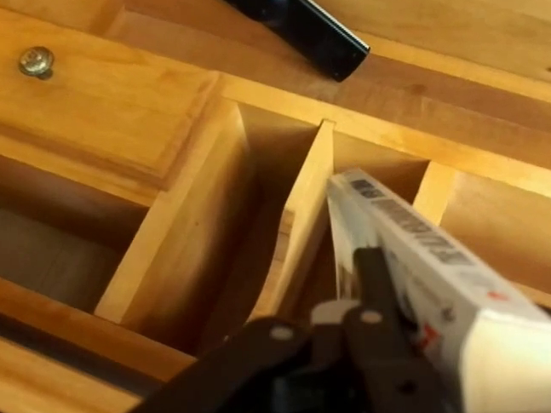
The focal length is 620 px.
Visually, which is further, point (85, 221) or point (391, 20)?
point (391, 20)

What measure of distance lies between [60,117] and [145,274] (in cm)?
11.4

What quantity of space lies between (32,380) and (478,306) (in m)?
0.23

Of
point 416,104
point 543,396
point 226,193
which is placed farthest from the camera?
point 416,104

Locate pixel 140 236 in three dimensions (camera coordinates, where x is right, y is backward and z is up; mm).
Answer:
(-79, -371, -18)

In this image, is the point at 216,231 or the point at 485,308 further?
the point at 216,231

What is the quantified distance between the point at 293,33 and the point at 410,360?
1.550 ft

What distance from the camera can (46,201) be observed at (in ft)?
1.54

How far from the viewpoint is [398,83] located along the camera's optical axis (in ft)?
1.83

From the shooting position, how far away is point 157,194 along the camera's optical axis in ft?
1.26

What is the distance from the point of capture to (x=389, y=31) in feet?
1.75

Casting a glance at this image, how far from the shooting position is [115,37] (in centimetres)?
62.9

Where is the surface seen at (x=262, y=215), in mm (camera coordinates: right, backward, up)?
(-10, -524, -7)

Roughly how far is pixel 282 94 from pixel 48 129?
0.15 meters

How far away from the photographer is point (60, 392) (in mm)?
273

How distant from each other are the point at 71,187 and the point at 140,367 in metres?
0.14

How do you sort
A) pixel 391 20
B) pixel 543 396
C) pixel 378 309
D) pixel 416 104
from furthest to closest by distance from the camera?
pixel 416 104
pixel 391 20
pixel 378 309
pixel 543 396

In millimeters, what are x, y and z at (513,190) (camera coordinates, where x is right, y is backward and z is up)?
(143, -368, 10)

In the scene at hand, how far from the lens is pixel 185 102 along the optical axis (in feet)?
1.27

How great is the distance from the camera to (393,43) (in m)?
0.54

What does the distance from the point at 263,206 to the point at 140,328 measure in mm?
182

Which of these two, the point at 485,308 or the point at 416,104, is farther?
the point at 416,104

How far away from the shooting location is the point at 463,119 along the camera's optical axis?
1.804 feet
